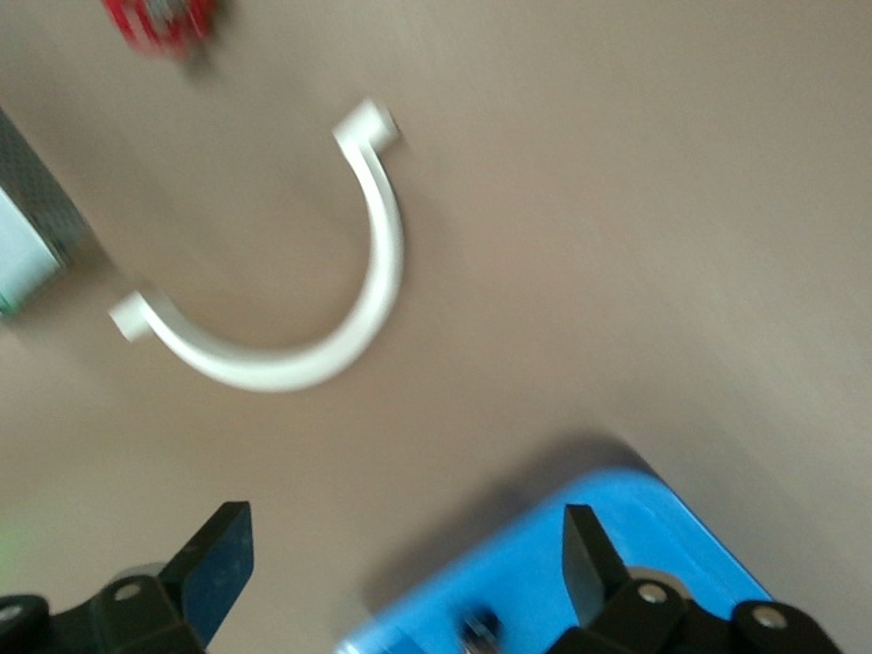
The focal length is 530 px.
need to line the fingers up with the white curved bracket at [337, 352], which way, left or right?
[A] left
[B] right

[A]

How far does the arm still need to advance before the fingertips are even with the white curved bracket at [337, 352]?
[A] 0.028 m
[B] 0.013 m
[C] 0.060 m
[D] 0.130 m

[D]

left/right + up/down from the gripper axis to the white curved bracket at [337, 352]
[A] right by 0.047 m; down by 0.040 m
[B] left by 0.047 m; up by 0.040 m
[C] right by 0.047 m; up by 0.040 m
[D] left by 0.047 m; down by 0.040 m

[B]

